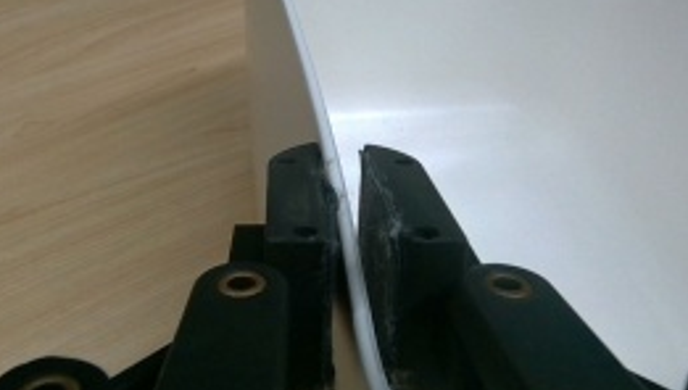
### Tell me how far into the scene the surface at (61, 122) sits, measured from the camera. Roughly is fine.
30 cm

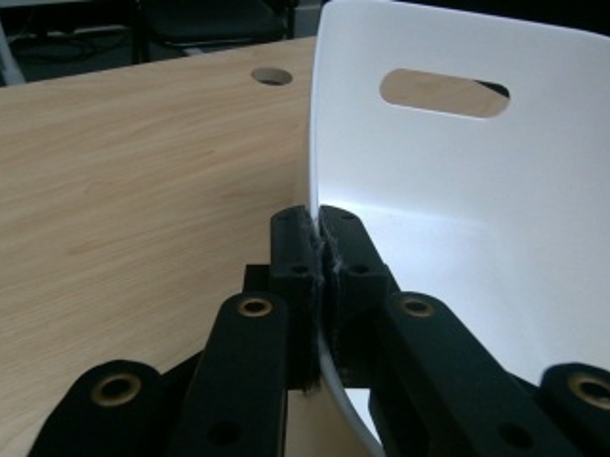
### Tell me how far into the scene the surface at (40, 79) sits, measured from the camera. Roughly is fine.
152 cm

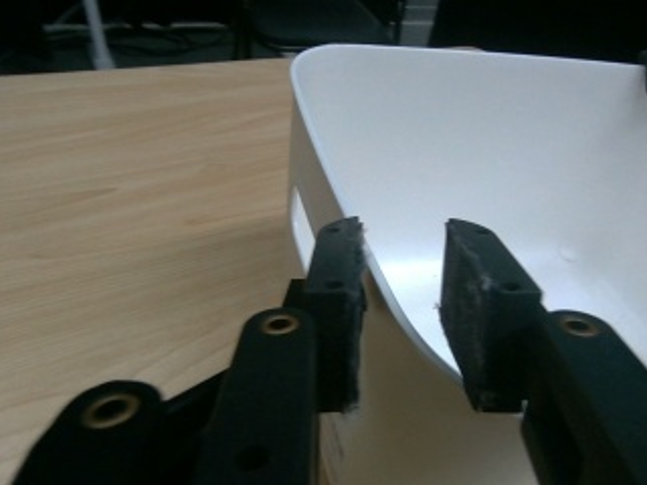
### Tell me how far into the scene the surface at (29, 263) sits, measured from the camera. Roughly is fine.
28 cm

